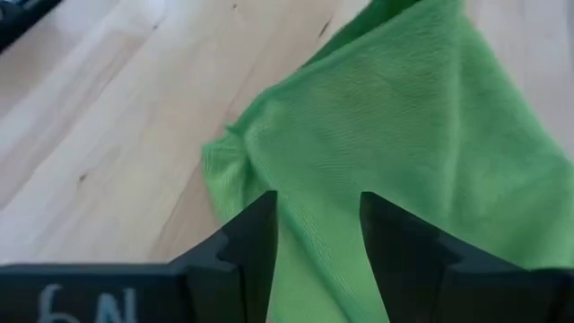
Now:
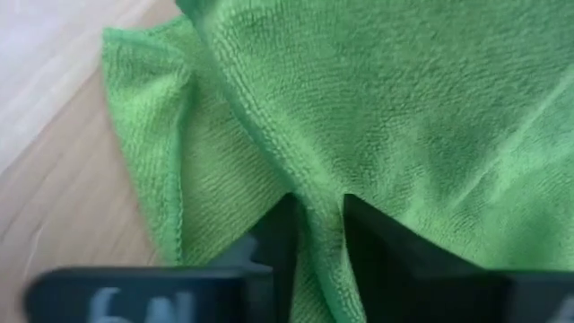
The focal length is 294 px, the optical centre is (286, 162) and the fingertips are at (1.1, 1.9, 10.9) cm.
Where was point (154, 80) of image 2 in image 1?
[227, 167]
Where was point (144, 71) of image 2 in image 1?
[222, 163]
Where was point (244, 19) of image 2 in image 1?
[261, 138]
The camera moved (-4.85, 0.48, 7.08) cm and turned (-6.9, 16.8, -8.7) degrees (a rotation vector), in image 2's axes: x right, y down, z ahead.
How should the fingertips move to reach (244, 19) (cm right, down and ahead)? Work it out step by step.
Same point in image 1: (261, 138)
Lens distortion: small
Corrected for the turn = (261, 138) rotated by (6.9, -16.8, 8.7) degrees = (175, 88)
Parallax in x = 175 − 244 = -69 px
Pixels from centre = 175 − 286 = -111 px
Depth = (focal length × move right − pixels from centre × move ahead) ÷ parallax = (294 × (-4.85) − (-111) × 7.08) ÷ (-69) = (-1425.9 − (-785.88)) ÷ (-69) = -640.02 ÷ (-69) = 9.3 cm
Right of the camera = (x − centre x) × depth ÷ focal length = (244 − 286) × 9.3 ÷ 294 = -1.3 cm
Down from the camera = (y − centre y) × depth ÷ focal length = (19 − 162) × 9.3 ÷ 294 = -4.5 cm
From the fingertips = (right, down, depth) − fingertips = (-1.3, -4.5, 9.3) − (1.1, 1.9, 10.9) = (-2.4, -6.4, -1.6) cm
Between the fingers? no
